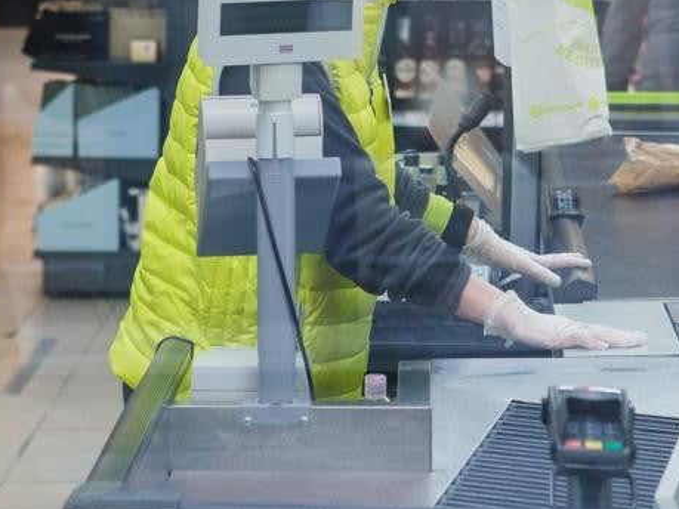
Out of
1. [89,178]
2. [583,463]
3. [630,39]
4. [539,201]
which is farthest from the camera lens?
[89,178]

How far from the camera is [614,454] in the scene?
227 cm

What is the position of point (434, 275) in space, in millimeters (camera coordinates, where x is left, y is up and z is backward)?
(-119, -27, -2869)

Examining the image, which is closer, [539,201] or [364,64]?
[364,64]

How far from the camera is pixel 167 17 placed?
5.68 metres

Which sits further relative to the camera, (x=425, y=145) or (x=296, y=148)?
(x=425, y=145)

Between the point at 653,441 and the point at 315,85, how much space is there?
2.05 feet

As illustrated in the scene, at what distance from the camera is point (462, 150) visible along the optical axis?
10.8 feet

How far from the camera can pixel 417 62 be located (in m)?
4.16

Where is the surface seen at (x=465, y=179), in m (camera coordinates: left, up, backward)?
(-0.18, 0.11, -3.29)

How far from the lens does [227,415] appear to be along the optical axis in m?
2.52

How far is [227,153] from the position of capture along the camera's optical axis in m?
2.47

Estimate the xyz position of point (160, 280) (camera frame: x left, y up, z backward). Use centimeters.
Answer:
(24, -3, -308)

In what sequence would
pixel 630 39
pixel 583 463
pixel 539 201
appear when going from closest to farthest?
pixel 583 463 → pixel 539 201 → pixel 630 39

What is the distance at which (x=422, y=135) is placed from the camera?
136 inches

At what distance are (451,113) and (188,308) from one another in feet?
2.10

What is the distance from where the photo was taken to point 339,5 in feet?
8.24

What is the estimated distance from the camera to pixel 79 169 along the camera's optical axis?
664 cm

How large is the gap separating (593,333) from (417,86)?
142 cm

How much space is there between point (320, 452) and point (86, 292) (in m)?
4.21

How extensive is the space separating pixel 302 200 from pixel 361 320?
0.42 m

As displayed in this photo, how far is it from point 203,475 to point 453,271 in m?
0.59

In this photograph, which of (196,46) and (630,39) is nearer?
(196,46)
